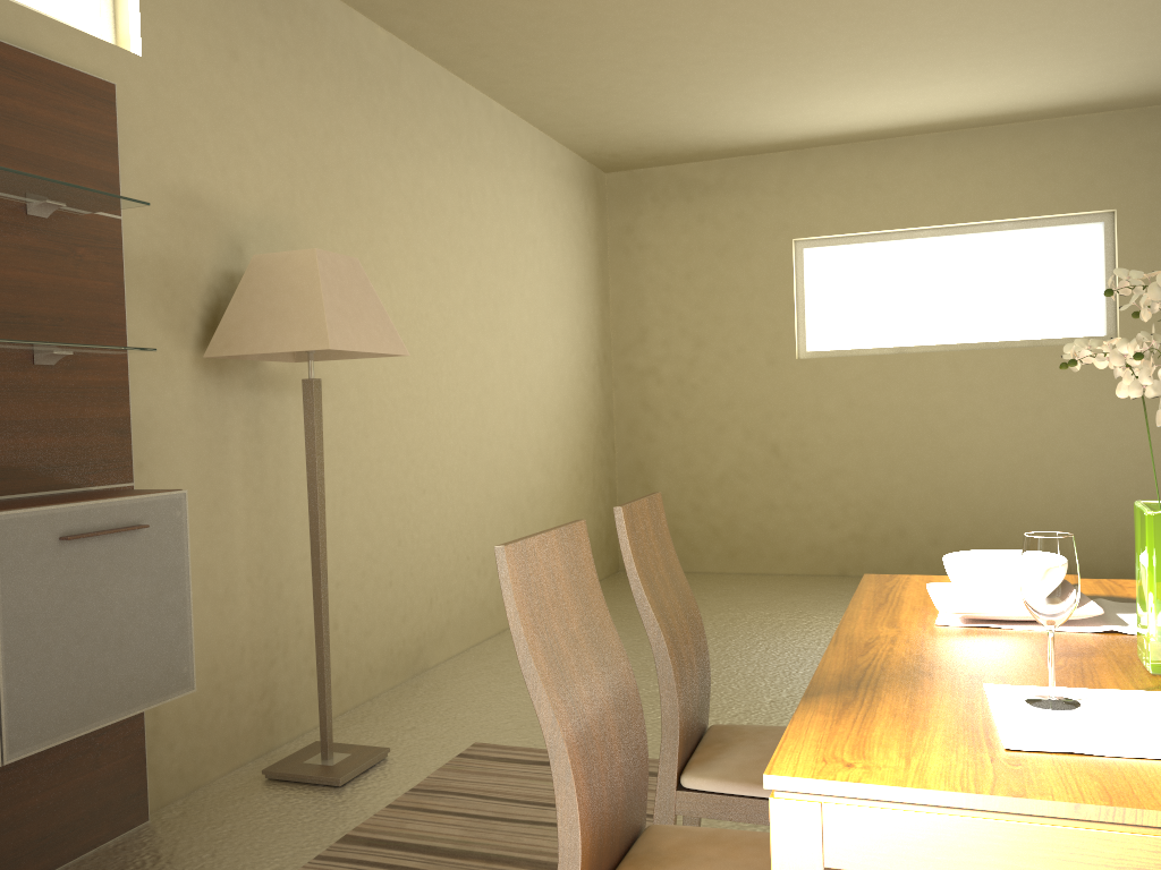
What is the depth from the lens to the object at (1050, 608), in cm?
136.5
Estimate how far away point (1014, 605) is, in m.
1.93
